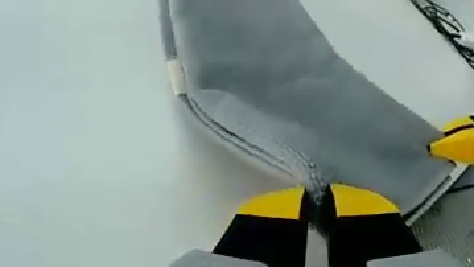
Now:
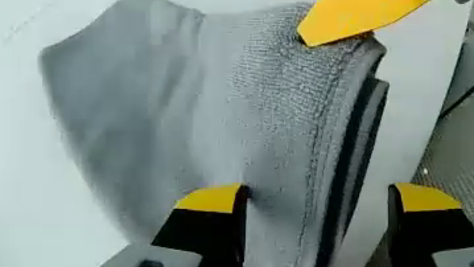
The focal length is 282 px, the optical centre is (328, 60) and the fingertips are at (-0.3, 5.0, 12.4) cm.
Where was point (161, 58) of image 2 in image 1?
[290, 47]
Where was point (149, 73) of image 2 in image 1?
[277, 50]
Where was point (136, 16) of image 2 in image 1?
out of view
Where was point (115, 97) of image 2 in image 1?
[241, 44]
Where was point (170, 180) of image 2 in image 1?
[270, 141]
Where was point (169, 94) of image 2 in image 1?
[291, 79]
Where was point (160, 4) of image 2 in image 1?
[297, 5]
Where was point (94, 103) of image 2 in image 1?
[217, 34]
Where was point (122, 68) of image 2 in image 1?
[253, 27]
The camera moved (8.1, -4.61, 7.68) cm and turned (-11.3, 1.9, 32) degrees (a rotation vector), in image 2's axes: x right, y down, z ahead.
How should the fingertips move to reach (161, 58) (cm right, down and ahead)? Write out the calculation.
Match in image 1: (290, 47)
Lens distortion: too large to triangulate
Estimated depth ~ 22.4 cm
Right of the camera ~ -15.2 cm
Down from the camera ~ -0.1 cm
From the fingertips = (right, down, depth) - fingertips = (-15.2, -0.1, 22.4) - (-0.3, 5.0, 12.4) = (-14.9, -5.1, 10.0) cm
Between the fingers? no
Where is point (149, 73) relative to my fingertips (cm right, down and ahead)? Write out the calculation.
Match in image 1: (277, 50)
Lens distortion: too large to triangulate
Estimated depth ~ 21.5 cm
Right of the camera ~ -16.0 cm
Down from the camera ~ 1.2 cm
From the fingertips = (right, down, depth) - fingertips = (-16.0, 1.2, 21.5) - (-0.3, 5.0, 12.4) = (-15.7, -3.8, 9.1) cm
Between the fingers? no
